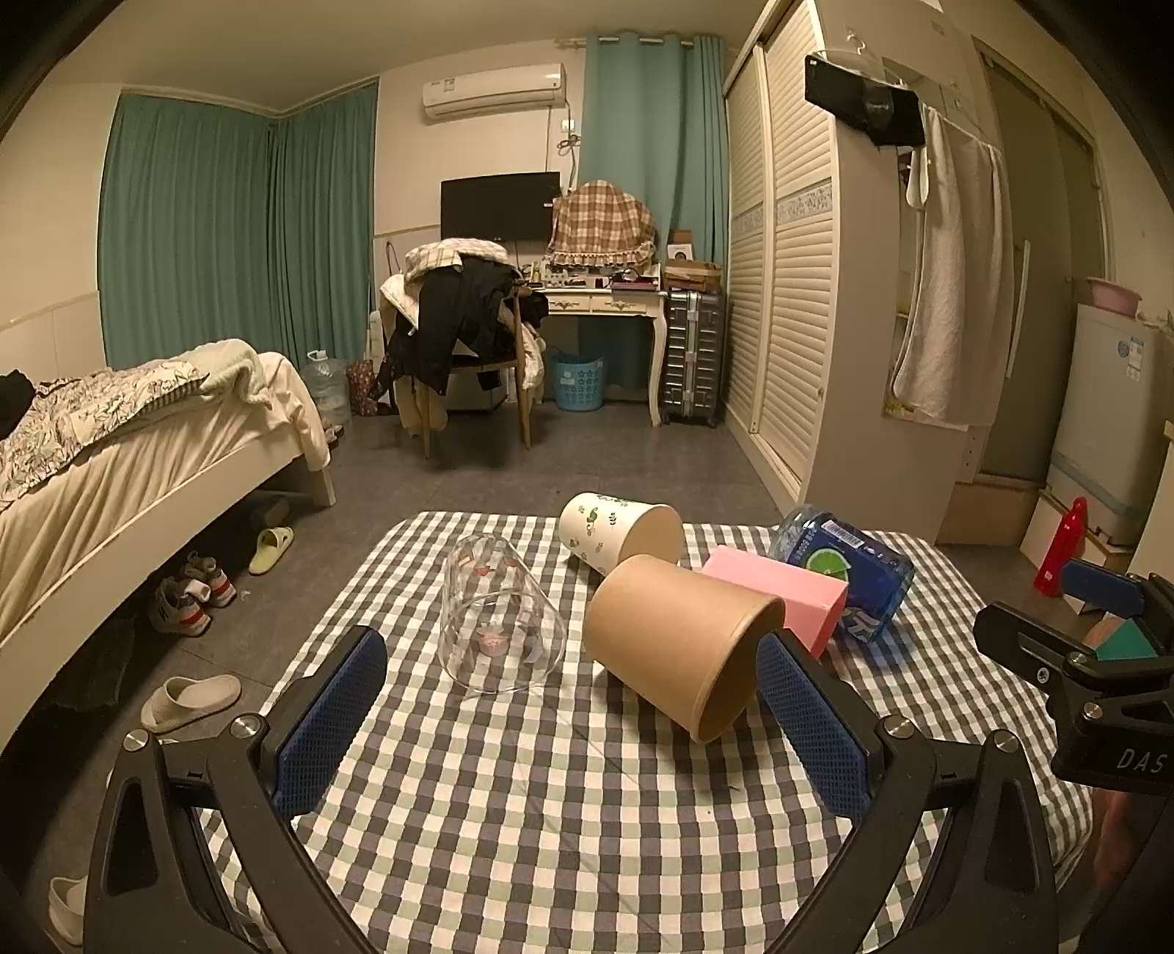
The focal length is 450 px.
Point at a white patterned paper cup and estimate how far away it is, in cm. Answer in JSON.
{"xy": [621, 533], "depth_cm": 31.1}
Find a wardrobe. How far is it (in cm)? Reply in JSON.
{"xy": [800, 294], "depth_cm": 134.7}
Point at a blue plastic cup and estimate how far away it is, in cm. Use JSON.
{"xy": [852, 573], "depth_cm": 27.4}
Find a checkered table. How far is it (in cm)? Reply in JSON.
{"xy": [558, 823], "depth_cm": 17.8}
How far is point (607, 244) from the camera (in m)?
2.203
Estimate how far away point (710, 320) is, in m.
2.085
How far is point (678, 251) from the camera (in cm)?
225.8
